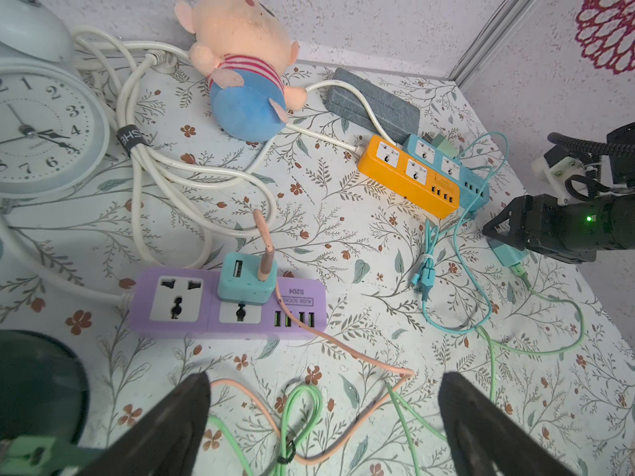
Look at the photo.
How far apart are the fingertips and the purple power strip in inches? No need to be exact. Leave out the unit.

6

